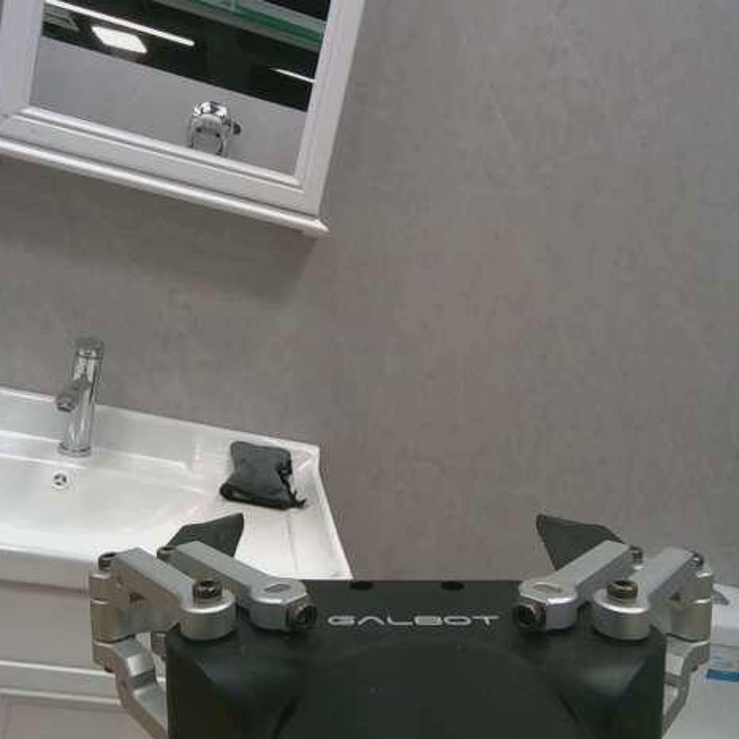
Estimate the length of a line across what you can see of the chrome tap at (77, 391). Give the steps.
Real span ≈ 19.3 cm
Edges: (69, 454), (84, 338)
Apparent span = sqrt((84 - 69)^2 + (454 - 338)^2) = 117 px
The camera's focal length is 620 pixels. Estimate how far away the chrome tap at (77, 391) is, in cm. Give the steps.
Depth = focal length * real span / apparent span = 620 * 19.3 / 117 = 102.3 cm
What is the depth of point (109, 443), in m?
1.057
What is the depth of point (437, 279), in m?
1.140
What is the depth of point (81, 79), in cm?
91.2
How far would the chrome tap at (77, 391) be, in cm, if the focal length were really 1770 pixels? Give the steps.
Depth = focal length * real span / apparent span = 1770 * 19.3 / 117 = 292.0 cm
